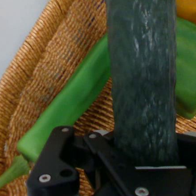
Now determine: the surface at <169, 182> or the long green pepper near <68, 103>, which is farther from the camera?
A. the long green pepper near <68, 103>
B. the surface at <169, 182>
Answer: A
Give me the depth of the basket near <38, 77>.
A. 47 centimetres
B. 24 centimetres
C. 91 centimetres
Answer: B
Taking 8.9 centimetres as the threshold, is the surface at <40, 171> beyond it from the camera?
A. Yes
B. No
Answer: A
